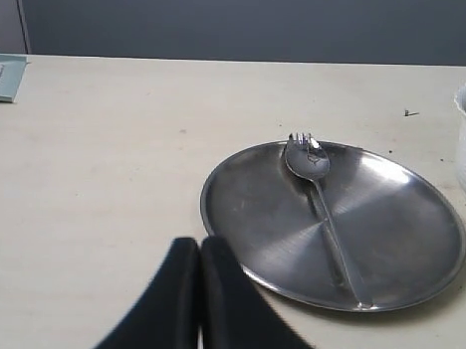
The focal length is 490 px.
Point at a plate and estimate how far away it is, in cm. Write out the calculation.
Location: (401, 231)
Endpoints: (201, 195), (465, 256)
Size in the image = sqrt((465 - 201)^2 + (256 - 195)^2) = 271 px
True size: about 20.0 cm
Depth = focal length * true size / size in the image = 490 * 20.0 / 271 = 36.2 cm
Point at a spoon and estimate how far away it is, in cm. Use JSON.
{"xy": [307, 158], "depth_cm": 44.6}
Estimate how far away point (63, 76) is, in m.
0.64
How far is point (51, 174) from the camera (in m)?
0.46
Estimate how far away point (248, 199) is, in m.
0.42
